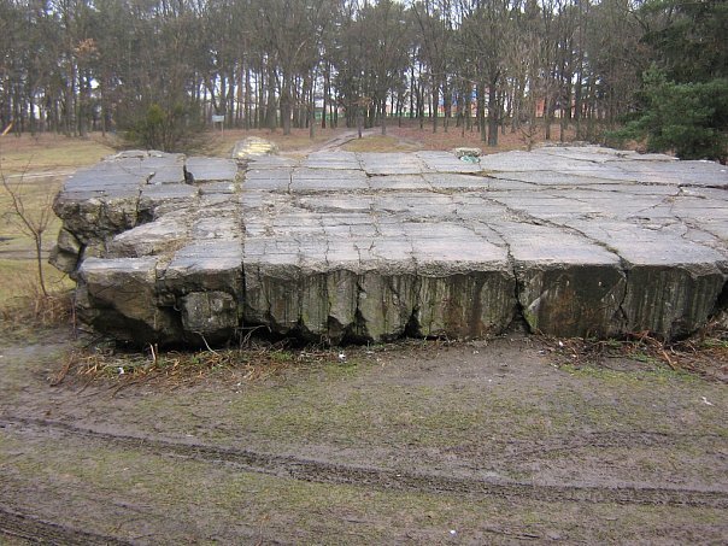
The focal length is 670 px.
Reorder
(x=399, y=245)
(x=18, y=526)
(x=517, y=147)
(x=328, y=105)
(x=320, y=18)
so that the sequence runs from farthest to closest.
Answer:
1. (x=328, y=105)
2. (x=320, y=18)
3. (x=517, y=147)
4. (x=399, y=245)
5. (x=18, y=526)

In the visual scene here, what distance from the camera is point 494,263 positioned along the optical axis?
13.2 feet

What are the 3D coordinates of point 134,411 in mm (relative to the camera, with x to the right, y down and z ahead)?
(-1151, 695, 3348)

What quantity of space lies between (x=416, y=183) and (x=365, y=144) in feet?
90.5

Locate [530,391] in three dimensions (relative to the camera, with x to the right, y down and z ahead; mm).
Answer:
(867, 614, 3469)

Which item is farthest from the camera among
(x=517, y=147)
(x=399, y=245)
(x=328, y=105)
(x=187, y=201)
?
(x=328, y=105)

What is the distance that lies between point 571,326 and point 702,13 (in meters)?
16.7

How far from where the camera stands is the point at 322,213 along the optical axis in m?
5.50

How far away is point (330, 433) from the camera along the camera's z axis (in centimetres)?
310

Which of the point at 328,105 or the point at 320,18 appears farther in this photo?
the point at 328,105

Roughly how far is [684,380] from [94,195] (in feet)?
16.5

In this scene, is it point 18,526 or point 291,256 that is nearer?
point 18,526

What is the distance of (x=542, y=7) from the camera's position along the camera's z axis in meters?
36.7

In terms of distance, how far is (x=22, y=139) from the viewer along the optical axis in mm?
42500

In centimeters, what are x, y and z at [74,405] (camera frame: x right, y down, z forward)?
(-150, 69, 345)

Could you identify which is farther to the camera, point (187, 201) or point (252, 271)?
point (187, 201)

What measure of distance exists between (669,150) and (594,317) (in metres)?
14.5

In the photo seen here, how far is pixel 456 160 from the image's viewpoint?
348 inches

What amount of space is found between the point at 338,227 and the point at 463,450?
94.5 inches

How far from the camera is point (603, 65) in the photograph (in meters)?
35.9

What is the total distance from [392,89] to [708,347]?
1919 inches

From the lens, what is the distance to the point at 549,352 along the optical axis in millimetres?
3939

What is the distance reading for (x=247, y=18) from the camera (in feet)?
144
